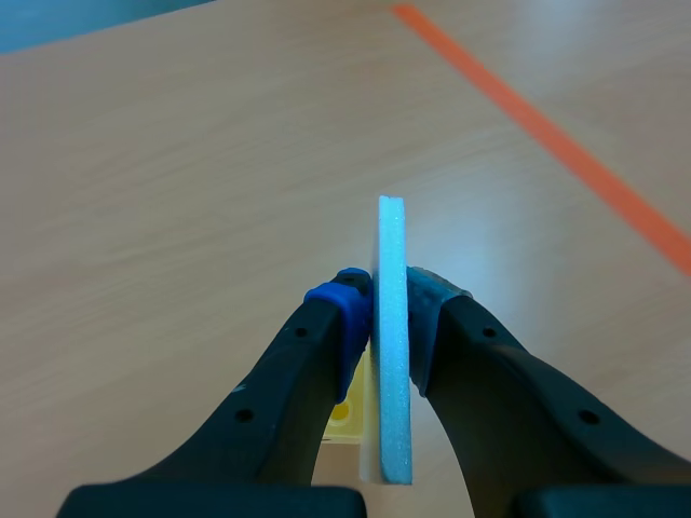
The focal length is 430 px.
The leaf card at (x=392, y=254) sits 10.7 centimeters from the camera.
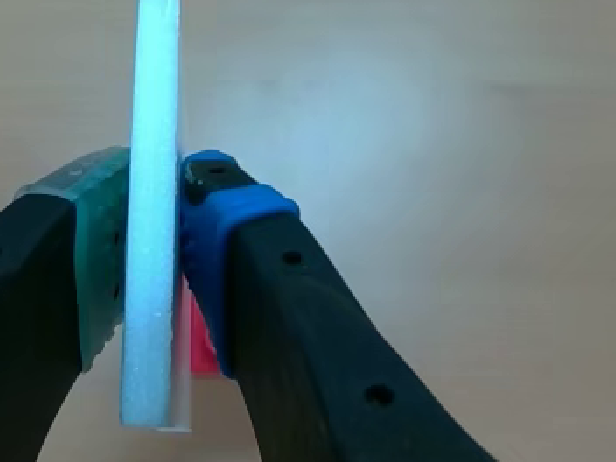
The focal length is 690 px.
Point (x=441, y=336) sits 22.9 centimeters from the camera.
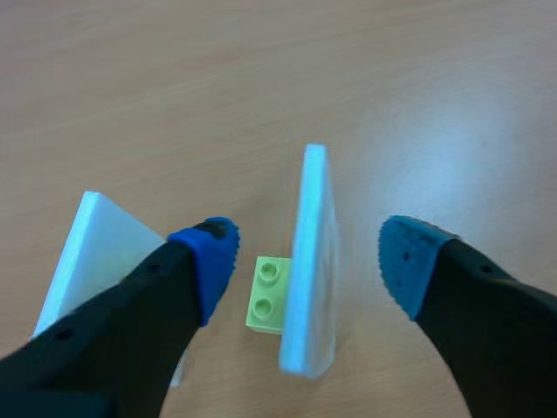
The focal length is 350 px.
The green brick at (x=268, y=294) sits 15.8 centimeters from the camera.
